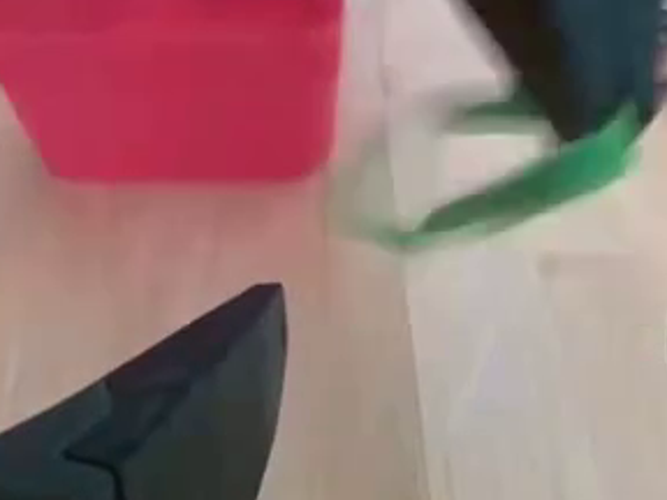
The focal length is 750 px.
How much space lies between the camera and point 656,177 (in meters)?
0.293

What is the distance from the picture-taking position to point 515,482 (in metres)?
0.203

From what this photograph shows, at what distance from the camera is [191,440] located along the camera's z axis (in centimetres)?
7.5

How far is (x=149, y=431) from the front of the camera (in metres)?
0.067

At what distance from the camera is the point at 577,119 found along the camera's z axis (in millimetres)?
90

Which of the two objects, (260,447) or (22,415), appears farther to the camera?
(22,415)

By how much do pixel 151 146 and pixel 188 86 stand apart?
3.3 centimetres

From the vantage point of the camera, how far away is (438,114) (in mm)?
331

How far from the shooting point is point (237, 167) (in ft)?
0.954

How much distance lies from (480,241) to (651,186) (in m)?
0.080

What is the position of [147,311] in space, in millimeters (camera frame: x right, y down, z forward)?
(-59, 19, 252)

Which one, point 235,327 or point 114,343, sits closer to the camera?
point 235,327

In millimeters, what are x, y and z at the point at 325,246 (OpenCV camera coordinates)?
(-2, -2, 272)

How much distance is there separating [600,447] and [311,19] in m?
0.268

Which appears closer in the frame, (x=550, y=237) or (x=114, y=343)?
(x=114, y=343)

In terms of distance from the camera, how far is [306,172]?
0.295 metres

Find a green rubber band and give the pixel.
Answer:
(533, 177)

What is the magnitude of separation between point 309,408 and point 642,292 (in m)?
0.119
